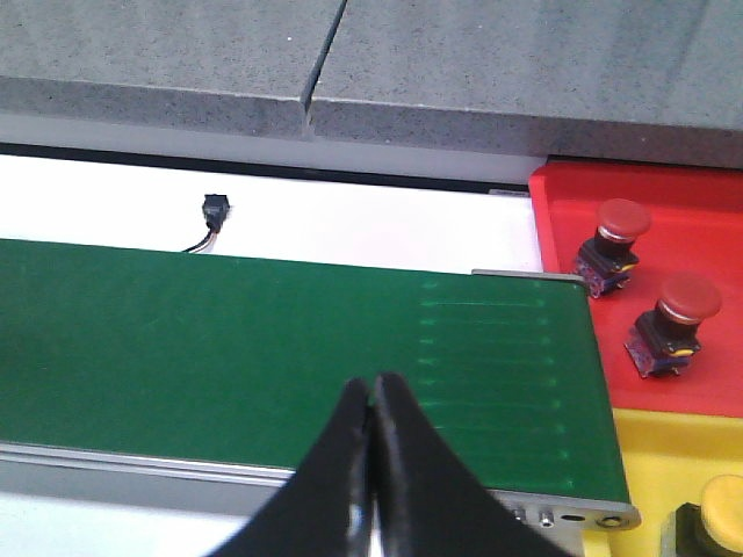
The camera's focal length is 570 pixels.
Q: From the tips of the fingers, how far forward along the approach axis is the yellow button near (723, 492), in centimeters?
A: around 13.0 cm
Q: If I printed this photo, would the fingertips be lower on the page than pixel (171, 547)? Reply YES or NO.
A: NO
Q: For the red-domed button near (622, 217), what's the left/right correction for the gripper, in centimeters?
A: right by 18.0 cm
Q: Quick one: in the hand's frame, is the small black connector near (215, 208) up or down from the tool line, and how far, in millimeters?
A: down by 63 mm
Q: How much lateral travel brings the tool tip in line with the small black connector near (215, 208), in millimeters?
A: left by 144 mm
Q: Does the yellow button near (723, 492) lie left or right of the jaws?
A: right
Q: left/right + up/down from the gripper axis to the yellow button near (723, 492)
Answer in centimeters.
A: right by 17.1 cm, down by 13.4 cm
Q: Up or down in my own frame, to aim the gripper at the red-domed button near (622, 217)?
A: down
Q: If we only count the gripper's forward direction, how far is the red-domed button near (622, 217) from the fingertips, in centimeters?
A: around 30.8 cm
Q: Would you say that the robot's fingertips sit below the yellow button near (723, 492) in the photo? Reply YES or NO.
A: NO
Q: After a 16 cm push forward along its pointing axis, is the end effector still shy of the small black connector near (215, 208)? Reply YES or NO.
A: YES
